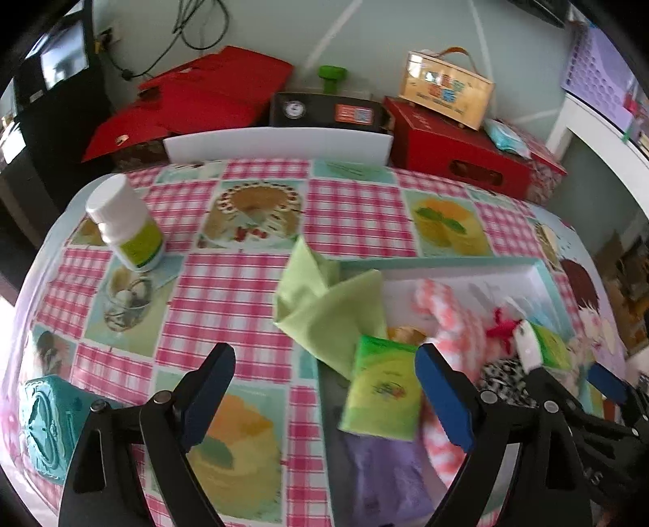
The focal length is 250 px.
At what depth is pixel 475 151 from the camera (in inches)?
14.98

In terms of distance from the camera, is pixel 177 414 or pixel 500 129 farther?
pixel 500 129

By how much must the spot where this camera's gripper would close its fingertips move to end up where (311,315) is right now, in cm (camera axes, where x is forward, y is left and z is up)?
(2.8, 0.7, 1.1)

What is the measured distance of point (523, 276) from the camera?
0.24 metres

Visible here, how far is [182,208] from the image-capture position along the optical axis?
275mm

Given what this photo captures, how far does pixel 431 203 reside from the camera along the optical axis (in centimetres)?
30.1

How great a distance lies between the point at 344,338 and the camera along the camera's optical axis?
0.17m

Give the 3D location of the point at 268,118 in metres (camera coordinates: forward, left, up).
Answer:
(0.348, 0.092, 0.269)

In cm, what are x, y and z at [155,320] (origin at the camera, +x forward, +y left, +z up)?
(19.5, 15.9, -3.9)

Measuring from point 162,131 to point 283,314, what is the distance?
17.70 inches

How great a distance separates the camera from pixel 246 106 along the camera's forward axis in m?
0.31

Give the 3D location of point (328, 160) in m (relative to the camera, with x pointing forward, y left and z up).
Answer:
(0.334, -0.008, 0.172)

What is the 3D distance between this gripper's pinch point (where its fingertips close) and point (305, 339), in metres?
0.03

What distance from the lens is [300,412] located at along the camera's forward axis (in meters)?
0.17

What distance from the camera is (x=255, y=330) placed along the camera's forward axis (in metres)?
0.20

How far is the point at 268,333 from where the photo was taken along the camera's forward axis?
19.9 cm

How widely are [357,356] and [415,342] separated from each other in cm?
5.6

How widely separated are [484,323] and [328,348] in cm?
15.0

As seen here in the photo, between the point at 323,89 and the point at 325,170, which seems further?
the point at 323,89

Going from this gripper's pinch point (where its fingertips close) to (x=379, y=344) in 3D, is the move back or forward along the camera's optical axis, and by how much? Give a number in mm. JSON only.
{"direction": "forward", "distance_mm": 23}

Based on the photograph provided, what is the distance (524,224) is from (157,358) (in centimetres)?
52.6

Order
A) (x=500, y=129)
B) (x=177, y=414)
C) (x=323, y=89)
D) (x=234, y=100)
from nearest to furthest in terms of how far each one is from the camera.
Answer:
(x=177, y=414)
(x=234, y=100)
(x=500, y=129)
(x=323, y=89)

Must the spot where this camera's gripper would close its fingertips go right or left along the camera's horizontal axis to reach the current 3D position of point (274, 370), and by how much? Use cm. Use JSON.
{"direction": "left", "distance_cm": 3.7}

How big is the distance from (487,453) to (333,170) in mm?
344

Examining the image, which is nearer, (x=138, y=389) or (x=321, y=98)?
(x=138, y=389)

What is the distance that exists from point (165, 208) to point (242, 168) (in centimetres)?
12.1

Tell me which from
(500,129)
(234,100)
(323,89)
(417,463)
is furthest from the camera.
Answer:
(323,89)
